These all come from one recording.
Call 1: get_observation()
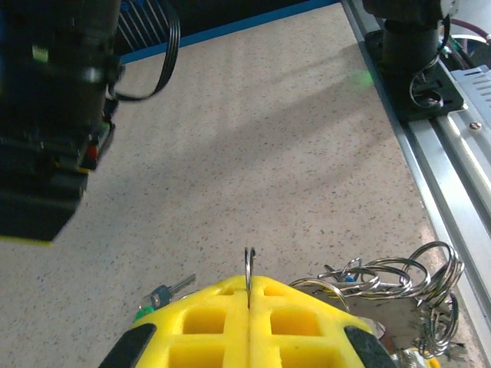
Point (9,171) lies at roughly 0.158 m from the camera.
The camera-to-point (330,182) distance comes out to 0.330 m.
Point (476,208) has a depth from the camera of 0.268 m.
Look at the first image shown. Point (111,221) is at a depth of 0.392 m.
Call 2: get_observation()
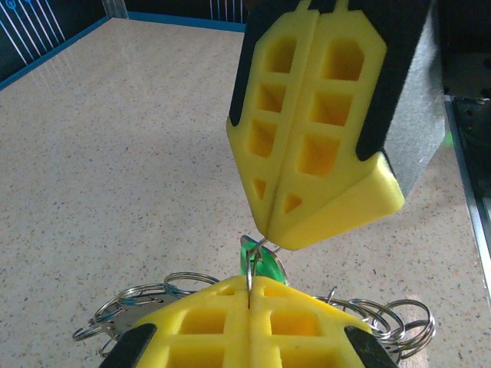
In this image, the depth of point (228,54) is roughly 0.568 m.
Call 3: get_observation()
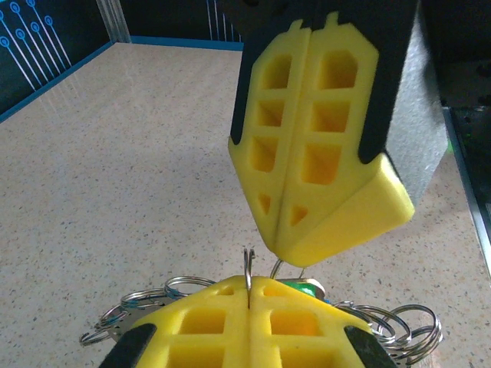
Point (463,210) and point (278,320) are 0.352 m apart.
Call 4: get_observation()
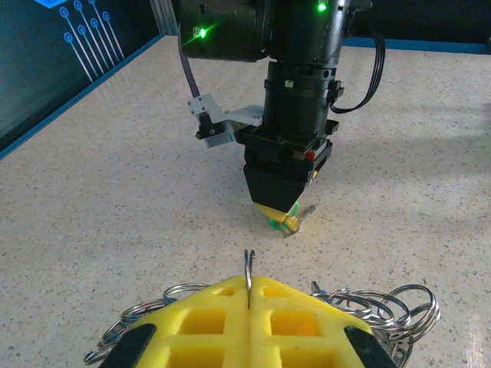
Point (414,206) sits 0.328 m from the camera.
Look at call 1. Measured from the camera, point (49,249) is 0.393 m away.
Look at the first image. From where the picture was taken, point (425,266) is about 0.252 m away.
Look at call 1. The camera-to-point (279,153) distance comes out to 0.377 m.
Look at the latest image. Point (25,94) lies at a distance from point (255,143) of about 0.508 m.
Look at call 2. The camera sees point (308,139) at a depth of 0.078 m.
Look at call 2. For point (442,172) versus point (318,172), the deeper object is point (442,172).
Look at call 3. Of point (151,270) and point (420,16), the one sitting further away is point (151,270).
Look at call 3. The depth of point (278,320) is 0.071 m.
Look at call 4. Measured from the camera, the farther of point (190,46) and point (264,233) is point (264,233).
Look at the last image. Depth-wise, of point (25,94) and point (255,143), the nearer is point (255,143).
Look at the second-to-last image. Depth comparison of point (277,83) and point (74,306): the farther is point (74,306).
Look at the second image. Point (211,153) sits 0.389 m from the camera.
